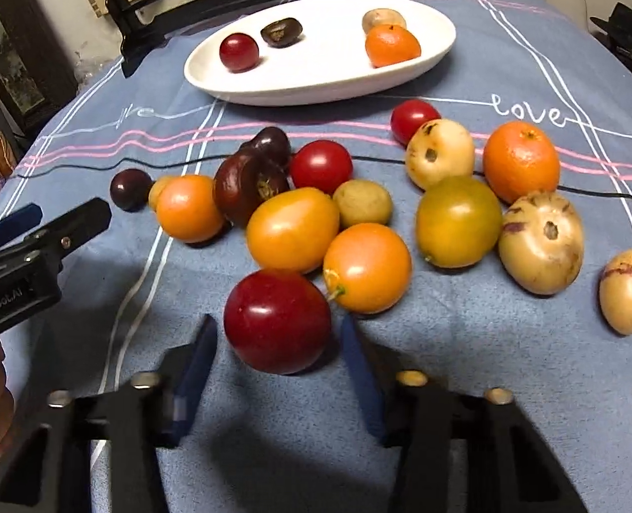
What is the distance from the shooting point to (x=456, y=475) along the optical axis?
8.5 cm

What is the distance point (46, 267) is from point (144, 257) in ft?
0.302

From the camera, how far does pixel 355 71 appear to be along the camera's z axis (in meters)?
0.215

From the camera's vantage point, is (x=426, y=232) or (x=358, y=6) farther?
(x=358, y=6)

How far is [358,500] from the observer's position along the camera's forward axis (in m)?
0.087

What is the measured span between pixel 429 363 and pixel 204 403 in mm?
95

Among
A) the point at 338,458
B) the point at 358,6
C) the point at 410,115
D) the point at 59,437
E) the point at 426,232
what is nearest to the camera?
the point at 59,437

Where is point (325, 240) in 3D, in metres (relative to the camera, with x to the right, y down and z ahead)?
(0.004, -0.006, 0.123)

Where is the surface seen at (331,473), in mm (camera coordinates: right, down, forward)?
(8, 82, 95)

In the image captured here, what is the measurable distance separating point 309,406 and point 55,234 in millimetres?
128

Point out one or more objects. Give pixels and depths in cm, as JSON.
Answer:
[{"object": "white oval plate", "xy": [204, 66], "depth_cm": 24.4}, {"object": "red plum", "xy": [277, 320], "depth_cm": 9.7}, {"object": "lone dark plum", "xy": [130, 189], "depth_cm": 17.4}]

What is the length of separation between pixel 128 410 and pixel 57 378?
5.35 inches

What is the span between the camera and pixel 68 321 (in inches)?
5.72

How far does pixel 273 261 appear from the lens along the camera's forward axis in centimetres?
12.3

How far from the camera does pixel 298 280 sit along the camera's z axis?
0.107m

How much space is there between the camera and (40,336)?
0.142 meters

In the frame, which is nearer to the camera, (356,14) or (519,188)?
(519,188)

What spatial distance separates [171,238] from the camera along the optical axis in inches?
6.61
